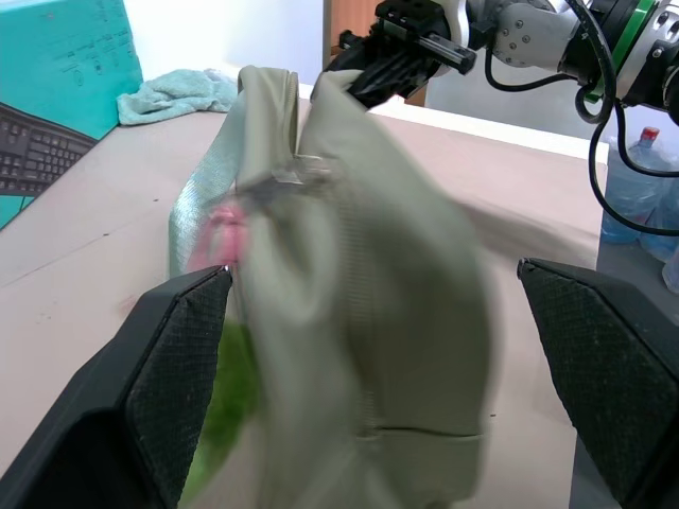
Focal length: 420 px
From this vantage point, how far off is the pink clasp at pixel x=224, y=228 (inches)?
5 inches
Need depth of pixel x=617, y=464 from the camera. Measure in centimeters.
7 centimeters
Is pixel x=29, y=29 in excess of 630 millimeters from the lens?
no
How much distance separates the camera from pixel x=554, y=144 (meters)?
0.61 meters
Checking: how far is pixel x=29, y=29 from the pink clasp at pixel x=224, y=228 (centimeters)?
46 centimeters
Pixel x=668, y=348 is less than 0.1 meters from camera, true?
yes
